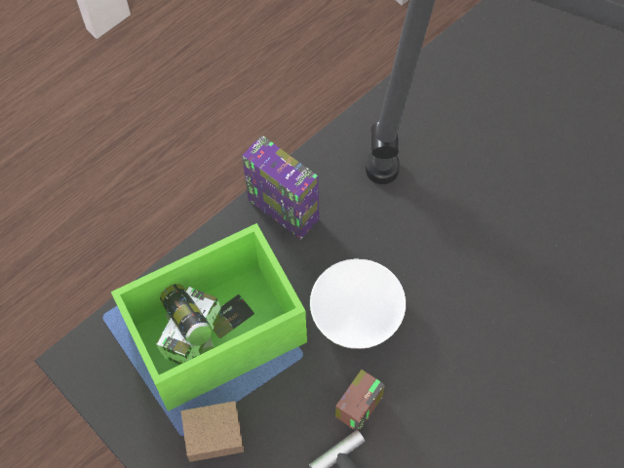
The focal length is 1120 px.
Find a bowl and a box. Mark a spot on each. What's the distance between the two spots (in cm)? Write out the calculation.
Bowl: pixel (358, 303), depth ≈ 223.2 cm
Box: pixel (212, 431), depth ≈ 208.1 cm
Difference across the image ≈ 35.9 cm
Depth difference = 223.2 − 208.1 = 15.1 cm
Distance = √(difference across the image² + depth difference²) = √(35.9² + 15.1²) = 38.9 cm
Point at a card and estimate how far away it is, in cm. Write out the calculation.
Pixel: (232, 316)
Opposite edges: (222, 305), (237, 326)
Size in pixels = √((237 − 222)² + (326 − 305)²) = 26 px
Real size ≈ 5.2 cm
Distance from the camera = focal length × real size / size in pixels = 1120 × 5.2 / 26 = 224.0 cm
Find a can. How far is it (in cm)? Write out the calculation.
Pixel: (185, 315)
Opposite edges: (174, 322), (197, 307)
Size in pixels = √((197 − 174)² + (322 − 307)²) = 27 px
Real size ≈ 5.0 cm
Distance from the camera = focal length × real size / size in pixels = 1120 × 5.0 / 27 = 207.4 cm
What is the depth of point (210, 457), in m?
2.102
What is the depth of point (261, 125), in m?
3.360
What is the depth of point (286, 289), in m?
2.066
